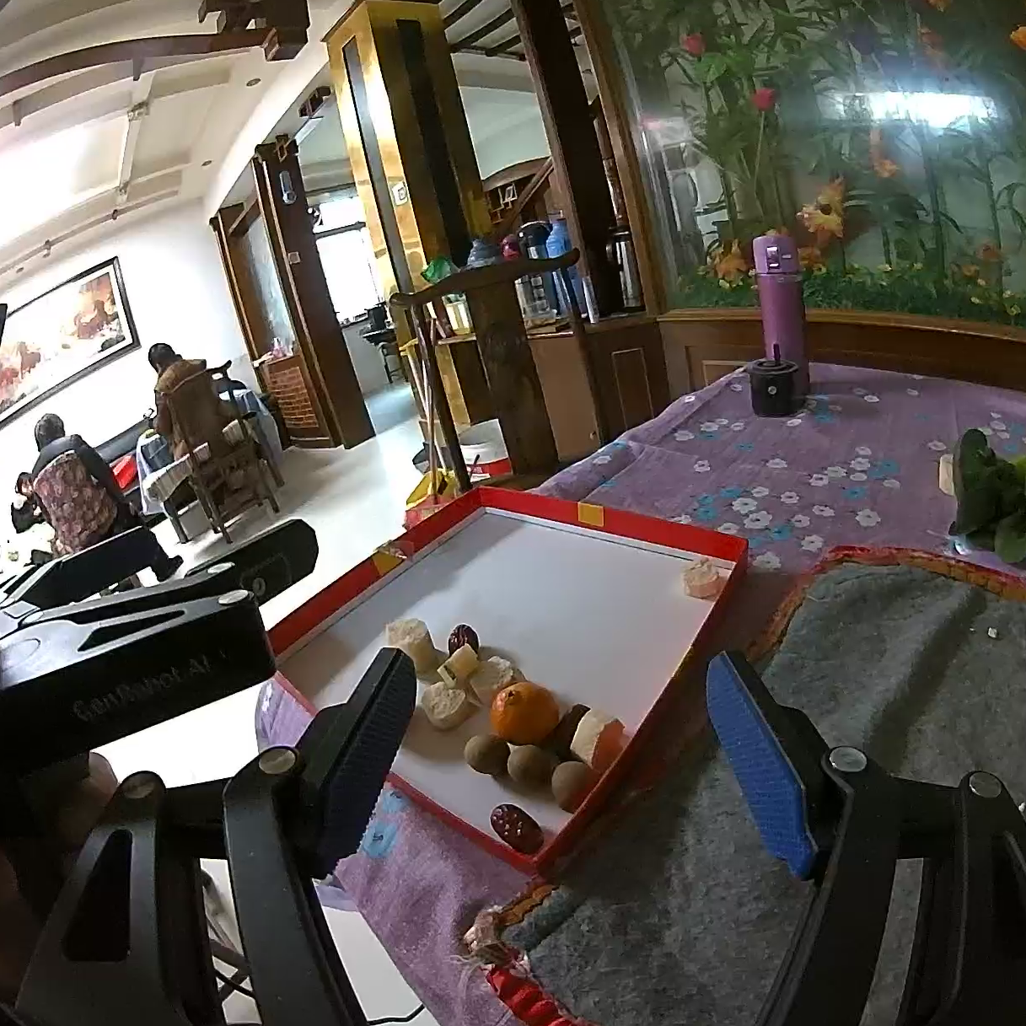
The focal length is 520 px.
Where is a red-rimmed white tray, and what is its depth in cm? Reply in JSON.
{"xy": [570, 589], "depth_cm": 37.8}
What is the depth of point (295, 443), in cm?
423.6
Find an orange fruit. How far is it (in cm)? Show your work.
Location: (523, 715)
Edge pixels: (490, 713), (559, 713)
Span in pixels = 559 - 490 = 69 px
Real span ~ 3.6 cm
Distance = focal length * real span / span in pixels = 520 * 3.6 / 69 = 27.1 cm
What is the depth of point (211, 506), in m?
2.700
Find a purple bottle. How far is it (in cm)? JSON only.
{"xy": [776, 250], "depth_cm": 56.4}
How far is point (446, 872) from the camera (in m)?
0.195
